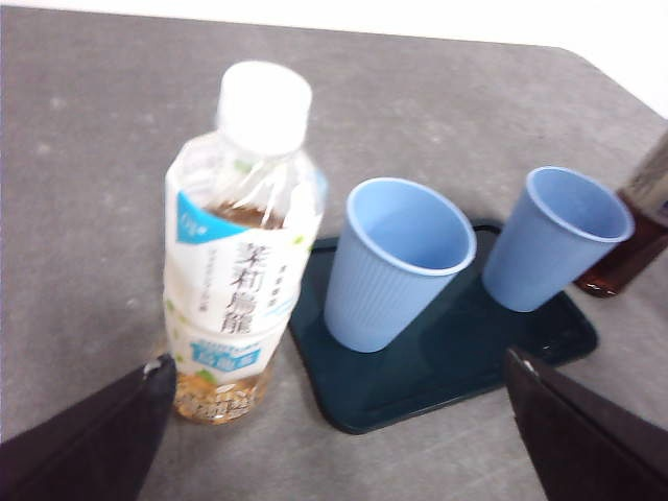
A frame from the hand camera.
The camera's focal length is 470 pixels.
gripper translation to the bottle at pixel (244, 190) ... Left 3.6 cm, up 3.2 cm, forward 6.3 cm.
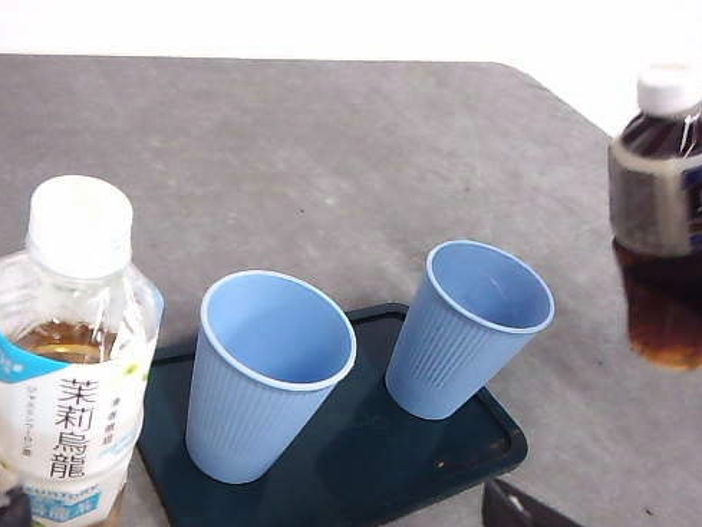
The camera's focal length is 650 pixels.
gripper translation to the bottle at pixel (68, 315) ... Left 6.2 cm, up 0.7 cm, forward 9.5 cm.
